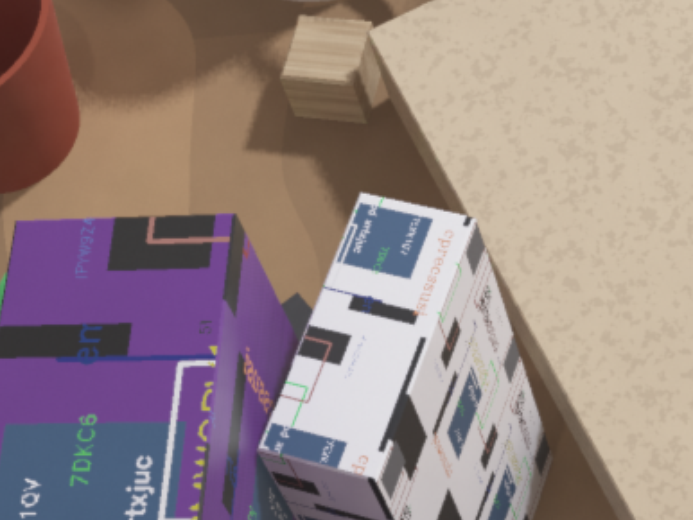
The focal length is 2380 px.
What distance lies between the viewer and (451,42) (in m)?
0.885

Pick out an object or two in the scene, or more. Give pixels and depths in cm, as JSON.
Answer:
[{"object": "box", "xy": [412, 436], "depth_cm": 68.5}, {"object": "block", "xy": [331, 69], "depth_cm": 91.1}]

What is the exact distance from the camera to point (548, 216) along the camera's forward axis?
0.841 meters

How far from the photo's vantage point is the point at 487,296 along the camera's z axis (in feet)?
2.383

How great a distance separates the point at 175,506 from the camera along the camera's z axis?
624 millimetres

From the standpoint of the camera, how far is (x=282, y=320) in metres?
0.714
